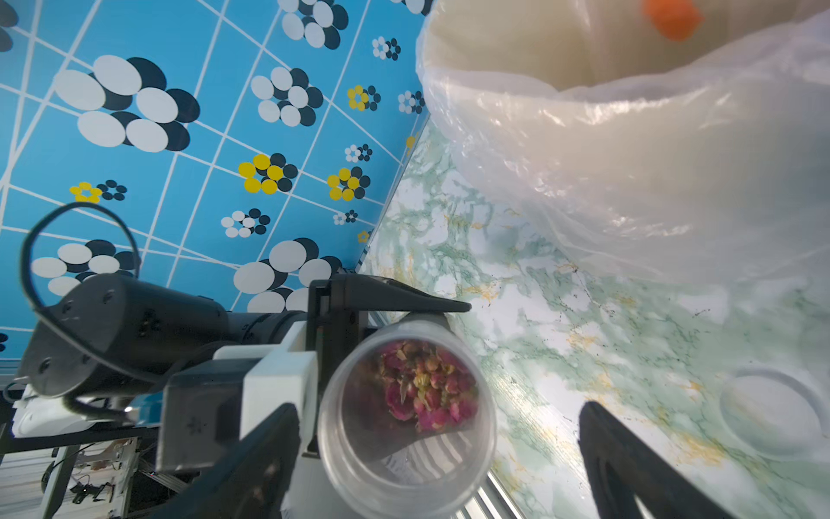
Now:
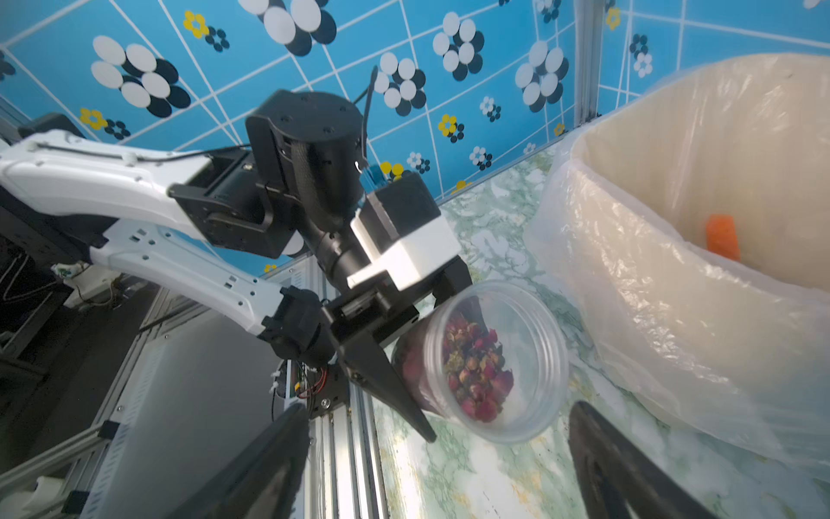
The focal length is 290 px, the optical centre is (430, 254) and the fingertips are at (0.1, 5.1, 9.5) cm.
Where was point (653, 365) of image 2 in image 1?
[617, 246]
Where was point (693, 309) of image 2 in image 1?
[612, 167]
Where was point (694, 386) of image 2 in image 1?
[664, 246]
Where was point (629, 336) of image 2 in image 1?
[578, 230]
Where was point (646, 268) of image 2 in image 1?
[542, 150]
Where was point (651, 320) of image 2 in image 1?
[583, 203]
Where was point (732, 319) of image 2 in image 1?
[656, 153]
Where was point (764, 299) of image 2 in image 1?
[674, 107]
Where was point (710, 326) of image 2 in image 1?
[638, 175]
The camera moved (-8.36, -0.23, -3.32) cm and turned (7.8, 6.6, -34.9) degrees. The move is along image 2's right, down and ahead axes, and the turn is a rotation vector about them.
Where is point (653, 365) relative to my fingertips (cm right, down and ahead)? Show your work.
Match in image 1: (617, 246)
Lens distortion: small
Corrected for the turn = (617, 246) rotated by (-7.8, -6.6, 34.9) degrees = (540, 378)
Disparity in x = 540 - 653 = -113 px
Pixels from centre = 540 - 430 = 110 px
Depth = (focal length * move right - pixels from centre * move ahead) / disparity = (290 * (-8.36) - 110 * (-3.32)) / (-113) = (-2424.4 - (-365.2)) / (-113) = -2059.2 / (-113) = 18.2 cm
Right of the camera ≈ 14.0 cm
Down from the camera ≈ 6.6 cm
From the fingertips = (right, down, depth) - fingertips = (14.0, 6.6, 18.2) - (0.1, 5.1, 9.5) = (13.9, 1.5, 8.7) cm
Would the fingertips close on that exact spot? no
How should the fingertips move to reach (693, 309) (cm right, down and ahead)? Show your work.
Match in image 1: (612, 167)
Lens distortion: small
Corrected for the turn = (612, 167) rotated by (-7.8, -6.6, 34.9) degrees = (573, 311)
Disparity in x = 573 - 693 = -120 px
Pixels from centre = 573 - 430 = 143 px
Depth = (focal length * move right - pixels from centre * move ahead) / disparity = (290 * (-8.36) - 143 * (-3.32)) / (-120) = (-2424.4 - (-474.76)) / (-120) = -1949.64 / (-120) = 16.2 cm
Right of the camera ≈ 14.6 cm
Down from the camera ≈ 2.9 cm
From the fingertips = (right, down, depth) - fingertips = (14.6, 2.9, 16.2) - (0.1, 5.1, 9.5) = (14.5, -2.2, 6.7) cm
Would the fingertips close on that exact spot? no
